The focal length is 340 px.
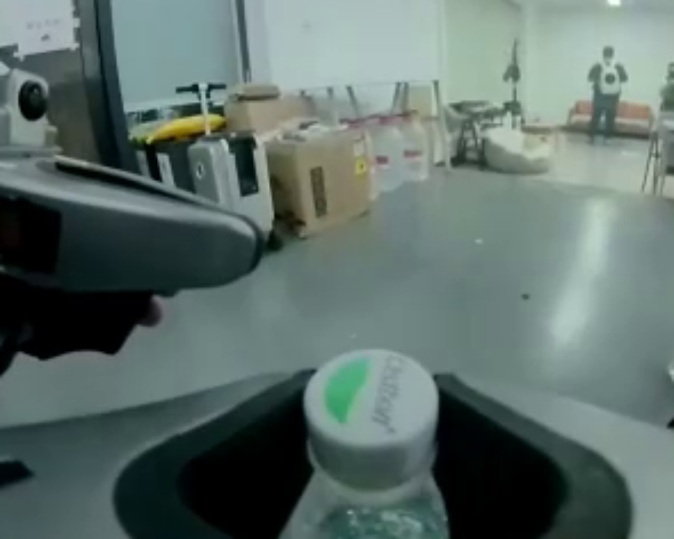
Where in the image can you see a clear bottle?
[371, 533]

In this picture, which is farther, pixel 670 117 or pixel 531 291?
pixel 670 117

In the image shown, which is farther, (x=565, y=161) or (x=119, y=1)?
(x=565, y=161)

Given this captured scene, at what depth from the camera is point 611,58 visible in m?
4.151

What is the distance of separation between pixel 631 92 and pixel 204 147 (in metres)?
7.000

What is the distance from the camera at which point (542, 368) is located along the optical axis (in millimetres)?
801

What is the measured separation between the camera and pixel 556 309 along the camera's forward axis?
3.241 ft

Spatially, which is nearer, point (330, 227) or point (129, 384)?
point (129, 384)

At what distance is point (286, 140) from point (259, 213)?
1.405 feet

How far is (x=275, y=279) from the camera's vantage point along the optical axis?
1373mm

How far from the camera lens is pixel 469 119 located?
3.504 metres

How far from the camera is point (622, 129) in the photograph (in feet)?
15.938

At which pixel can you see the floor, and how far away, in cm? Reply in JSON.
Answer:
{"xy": [558, 236], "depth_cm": 143.7}

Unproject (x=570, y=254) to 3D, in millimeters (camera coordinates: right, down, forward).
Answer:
(990, -33, 1273)

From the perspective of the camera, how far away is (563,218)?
1611 mm

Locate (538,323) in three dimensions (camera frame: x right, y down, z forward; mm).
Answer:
(608, 183, 955)

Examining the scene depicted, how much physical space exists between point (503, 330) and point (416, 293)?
1.097 ft

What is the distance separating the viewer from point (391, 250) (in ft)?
4.949

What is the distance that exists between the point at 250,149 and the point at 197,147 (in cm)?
23.2
